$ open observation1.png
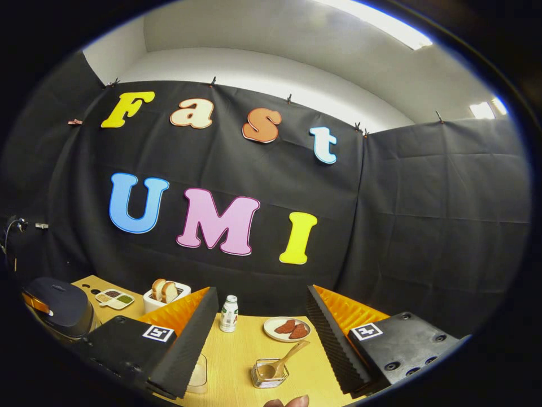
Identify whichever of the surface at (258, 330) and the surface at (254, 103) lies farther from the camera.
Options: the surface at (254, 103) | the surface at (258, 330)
the surface at (254, 103)
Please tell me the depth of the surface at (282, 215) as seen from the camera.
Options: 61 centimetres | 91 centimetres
91 centimetres
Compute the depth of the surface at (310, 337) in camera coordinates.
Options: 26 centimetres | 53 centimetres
53 centimetres
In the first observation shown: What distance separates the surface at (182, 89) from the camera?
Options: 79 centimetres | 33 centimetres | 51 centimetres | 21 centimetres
79 centimetres
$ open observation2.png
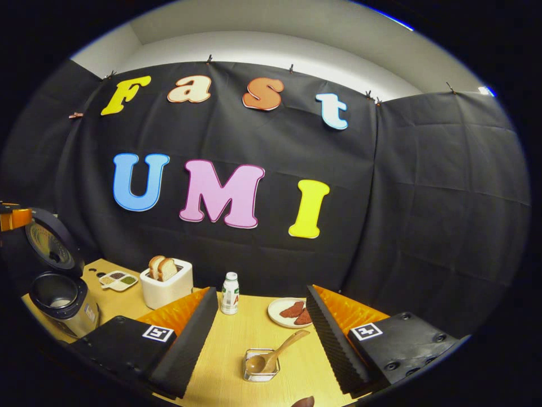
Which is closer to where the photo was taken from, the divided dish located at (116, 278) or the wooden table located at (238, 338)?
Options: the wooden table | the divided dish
the wooden table
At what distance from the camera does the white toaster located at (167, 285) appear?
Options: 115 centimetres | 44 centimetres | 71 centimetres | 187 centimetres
44 centimetres
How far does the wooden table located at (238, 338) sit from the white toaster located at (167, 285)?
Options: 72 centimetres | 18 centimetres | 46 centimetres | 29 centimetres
29 centimetres
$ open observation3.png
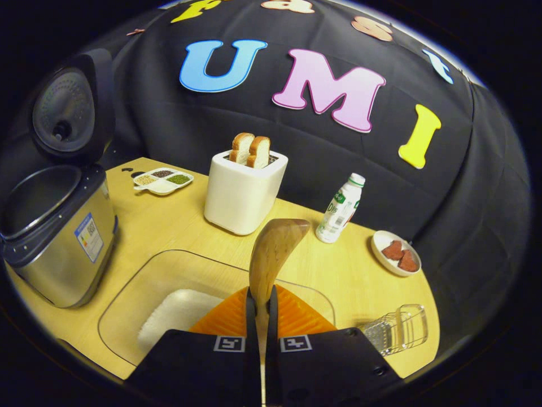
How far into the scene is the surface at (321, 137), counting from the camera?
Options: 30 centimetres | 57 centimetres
57 centimetres
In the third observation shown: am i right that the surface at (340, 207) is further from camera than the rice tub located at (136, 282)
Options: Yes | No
Yes
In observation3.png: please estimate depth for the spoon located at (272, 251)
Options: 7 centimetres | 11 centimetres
11 centimetres
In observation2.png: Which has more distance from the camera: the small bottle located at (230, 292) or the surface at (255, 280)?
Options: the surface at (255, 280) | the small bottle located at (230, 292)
the surface at (255, 280)
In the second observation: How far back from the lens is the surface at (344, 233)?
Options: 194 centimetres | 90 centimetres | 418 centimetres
90 centimetres
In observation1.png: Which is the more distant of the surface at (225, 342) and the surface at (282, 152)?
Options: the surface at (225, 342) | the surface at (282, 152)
the surface at (282, 152)
